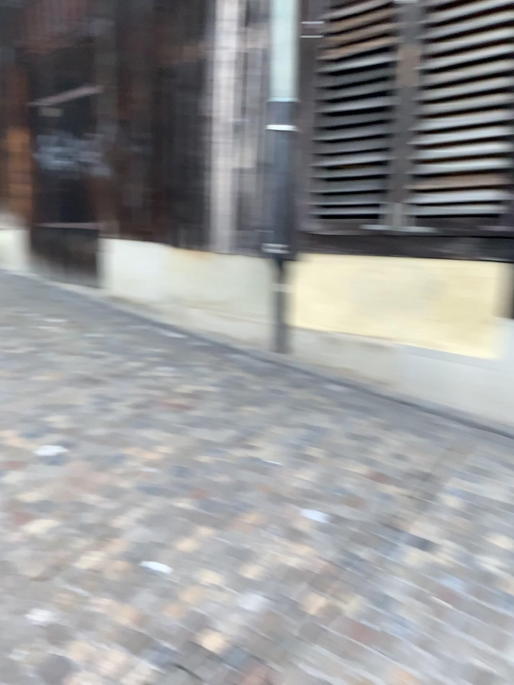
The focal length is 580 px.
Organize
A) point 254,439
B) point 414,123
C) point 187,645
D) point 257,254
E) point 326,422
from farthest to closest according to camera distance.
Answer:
point 257,254, point 414,123, point 326,422, point 254,439, point 187,645

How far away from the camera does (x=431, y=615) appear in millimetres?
1930

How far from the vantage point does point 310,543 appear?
228 centimetres

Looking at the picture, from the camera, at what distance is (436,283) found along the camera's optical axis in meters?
3.82

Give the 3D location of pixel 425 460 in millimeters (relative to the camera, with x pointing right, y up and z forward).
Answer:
(904, -668, 3070)

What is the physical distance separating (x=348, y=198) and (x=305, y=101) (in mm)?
823

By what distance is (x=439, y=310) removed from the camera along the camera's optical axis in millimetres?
3832

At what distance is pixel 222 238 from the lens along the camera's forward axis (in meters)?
4.98

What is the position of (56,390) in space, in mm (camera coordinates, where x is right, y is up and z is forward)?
(-1253, -350, 3615)

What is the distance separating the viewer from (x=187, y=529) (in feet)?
7.54

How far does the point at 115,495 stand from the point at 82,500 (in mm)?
136

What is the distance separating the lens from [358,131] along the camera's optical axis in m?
4.07

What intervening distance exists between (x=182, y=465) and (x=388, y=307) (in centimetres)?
200

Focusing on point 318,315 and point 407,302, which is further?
point 318,315

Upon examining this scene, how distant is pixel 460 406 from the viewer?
3.81 meters

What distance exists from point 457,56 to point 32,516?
3485mm

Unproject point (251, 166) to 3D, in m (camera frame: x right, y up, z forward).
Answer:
(-0.04, 1.39, 4.73)

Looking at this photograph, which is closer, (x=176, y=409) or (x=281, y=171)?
(x=176, y=409)

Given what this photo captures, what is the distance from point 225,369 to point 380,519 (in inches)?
82.0

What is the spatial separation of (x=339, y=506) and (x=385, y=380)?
1.71 metres

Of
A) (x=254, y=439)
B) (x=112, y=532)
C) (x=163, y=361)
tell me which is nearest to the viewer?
(x=112, y=532)

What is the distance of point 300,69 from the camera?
4.29m
